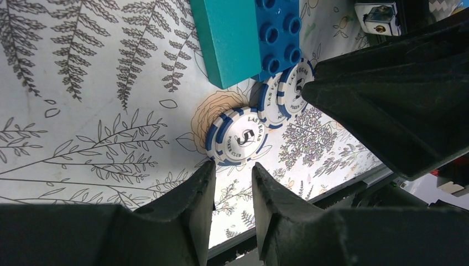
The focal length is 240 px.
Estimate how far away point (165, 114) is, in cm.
11.7
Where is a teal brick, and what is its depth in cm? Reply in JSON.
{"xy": [225, 21], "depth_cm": 10.0}
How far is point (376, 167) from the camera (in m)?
0.361
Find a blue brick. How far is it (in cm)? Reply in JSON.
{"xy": [277, 12], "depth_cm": 11.7}
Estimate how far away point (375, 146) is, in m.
0.137
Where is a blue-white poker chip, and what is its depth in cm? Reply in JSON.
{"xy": [241, 134], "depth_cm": 14.7}
